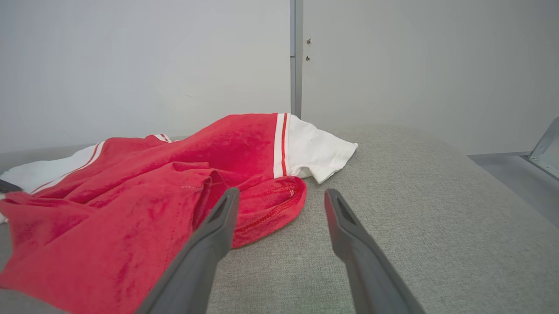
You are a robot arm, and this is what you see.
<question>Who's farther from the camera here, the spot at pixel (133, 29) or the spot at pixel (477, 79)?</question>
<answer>The spot at pixel (477, 79)</answer>
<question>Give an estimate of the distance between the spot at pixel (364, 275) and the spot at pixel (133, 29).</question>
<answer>24.4 inches</answer>
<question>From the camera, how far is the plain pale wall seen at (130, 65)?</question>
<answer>19.1 inches</answer>
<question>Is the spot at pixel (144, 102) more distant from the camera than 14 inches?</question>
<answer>Yes</answer>
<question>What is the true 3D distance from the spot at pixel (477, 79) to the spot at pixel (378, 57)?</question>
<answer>12.7 inches</answer>
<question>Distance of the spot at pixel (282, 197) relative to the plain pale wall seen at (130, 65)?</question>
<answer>20.3 inches</answer>
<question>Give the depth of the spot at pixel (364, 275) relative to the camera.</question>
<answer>2.6 inches</answer>
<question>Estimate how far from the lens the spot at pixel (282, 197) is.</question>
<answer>8.5 inches</answer>
